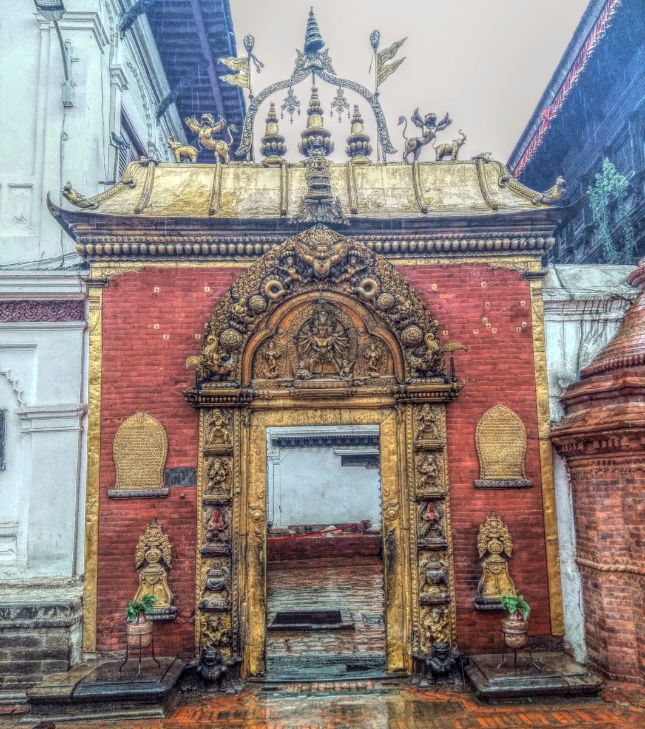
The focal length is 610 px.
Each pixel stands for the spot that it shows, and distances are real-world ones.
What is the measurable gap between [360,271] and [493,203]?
206 cm

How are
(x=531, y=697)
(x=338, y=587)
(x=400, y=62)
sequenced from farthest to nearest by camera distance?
1. (x=338, y=587)
2. (x=400, y=62)
3. (x=531, y=697)

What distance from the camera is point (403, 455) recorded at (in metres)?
7.41

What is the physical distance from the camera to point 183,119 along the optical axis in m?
16.8

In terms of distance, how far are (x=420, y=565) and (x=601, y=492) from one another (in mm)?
2211

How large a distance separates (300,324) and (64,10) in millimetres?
6499

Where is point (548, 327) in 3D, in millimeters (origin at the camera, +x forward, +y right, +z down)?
(7812, 2903, -471)

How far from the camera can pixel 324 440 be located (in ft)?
64.7

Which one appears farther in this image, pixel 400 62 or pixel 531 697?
pixel 400 62

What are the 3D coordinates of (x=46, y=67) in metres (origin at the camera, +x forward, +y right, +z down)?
(9.74, -4.42, -4.74)

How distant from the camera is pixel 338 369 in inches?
298

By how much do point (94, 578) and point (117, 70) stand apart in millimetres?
8594

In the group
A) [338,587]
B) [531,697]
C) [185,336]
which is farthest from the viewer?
[338,587]

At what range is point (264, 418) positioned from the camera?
7488mm

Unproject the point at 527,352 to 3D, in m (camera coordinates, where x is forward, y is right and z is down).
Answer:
(7.64, 2.57, -0.15)

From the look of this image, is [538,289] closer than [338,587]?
Yes

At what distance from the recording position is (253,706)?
639 centimetres

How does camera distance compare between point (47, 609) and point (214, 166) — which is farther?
point (214, 166)

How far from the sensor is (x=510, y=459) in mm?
7414

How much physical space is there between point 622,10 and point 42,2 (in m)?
9.76

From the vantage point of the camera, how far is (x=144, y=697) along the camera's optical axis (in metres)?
6.14

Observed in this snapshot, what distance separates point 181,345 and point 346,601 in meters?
6.33

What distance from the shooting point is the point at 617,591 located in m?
6.67
